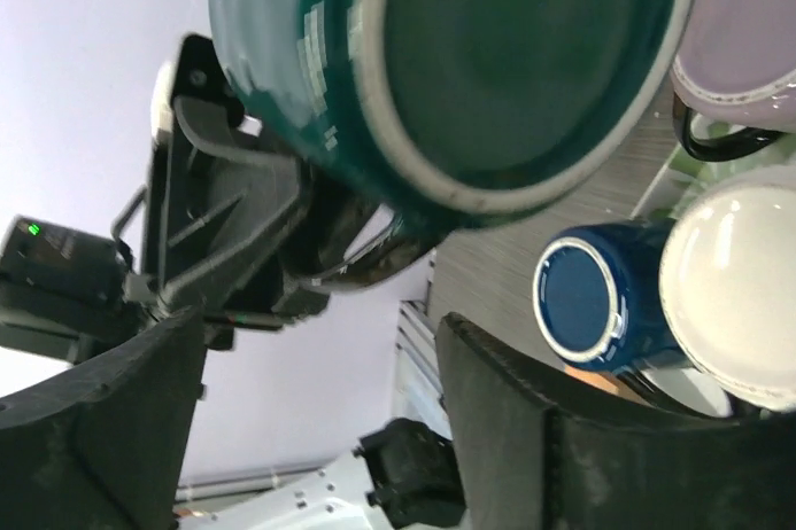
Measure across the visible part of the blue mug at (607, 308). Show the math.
Real span: about 7.8 cm
Edge pixels: (599, 225), (614, 372)
Span in pixels = sqrt((614 - 599)^2 + (372 - 225)^2) = 148 px
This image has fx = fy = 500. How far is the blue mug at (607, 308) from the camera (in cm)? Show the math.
Distance from the camera = focal length * real span / span in pixels = 500 * 7.8 / 148 = 26.4 cm
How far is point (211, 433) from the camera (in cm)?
74.8
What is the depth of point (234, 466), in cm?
77.9
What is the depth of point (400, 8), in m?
0.08
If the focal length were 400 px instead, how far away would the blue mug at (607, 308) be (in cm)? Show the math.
Distance from the camera = focal length * real span / span in pixels = 400 * 7.8 / 148 = 21.1 cm
